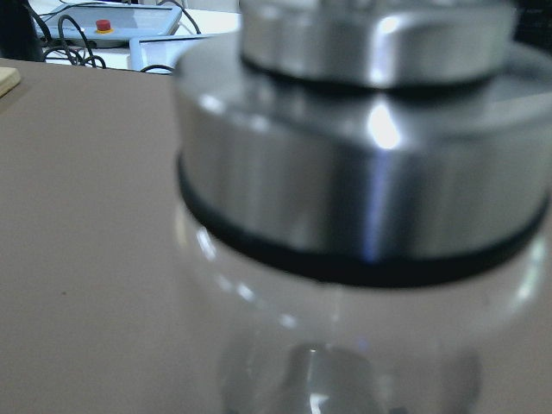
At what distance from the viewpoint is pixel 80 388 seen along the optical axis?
0.208 metres

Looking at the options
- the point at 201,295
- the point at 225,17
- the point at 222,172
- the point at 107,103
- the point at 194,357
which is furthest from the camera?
the point at 225,17

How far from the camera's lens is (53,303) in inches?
9.69

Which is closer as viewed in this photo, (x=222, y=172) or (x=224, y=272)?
(x=224, y=272)

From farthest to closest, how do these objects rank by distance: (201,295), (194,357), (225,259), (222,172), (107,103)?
(107,103)
(222,172)
(225,259)
(201,295)
(194,357)

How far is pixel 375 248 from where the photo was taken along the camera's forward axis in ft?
0.993

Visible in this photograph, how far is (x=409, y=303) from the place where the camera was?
0.857ft

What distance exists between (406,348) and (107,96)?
41.2 centimetres

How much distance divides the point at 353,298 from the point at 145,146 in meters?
0.248

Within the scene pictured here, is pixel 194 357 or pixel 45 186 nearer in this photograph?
pixel 194 357

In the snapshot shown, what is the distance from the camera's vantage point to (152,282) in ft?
0.863

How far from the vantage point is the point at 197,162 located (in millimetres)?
352

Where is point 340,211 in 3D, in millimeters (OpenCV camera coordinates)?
(48, 5, 303)

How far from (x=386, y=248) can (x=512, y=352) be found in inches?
4.07

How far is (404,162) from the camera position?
1.045 feet

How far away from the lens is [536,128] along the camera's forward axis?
36.9cm

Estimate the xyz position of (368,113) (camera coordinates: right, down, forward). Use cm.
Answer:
(8.1, -8.1, 35.1)

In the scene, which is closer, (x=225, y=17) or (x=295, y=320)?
(x=295, y=320)

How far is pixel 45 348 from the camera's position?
0.733ft

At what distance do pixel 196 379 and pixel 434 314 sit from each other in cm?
15.1

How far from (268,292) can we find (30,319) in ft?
0.471

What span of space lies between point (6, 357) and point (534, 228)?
0.386m

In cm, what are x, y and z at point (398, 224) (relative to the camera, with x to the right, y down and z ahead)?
(9.4, 1.5, 31.1)
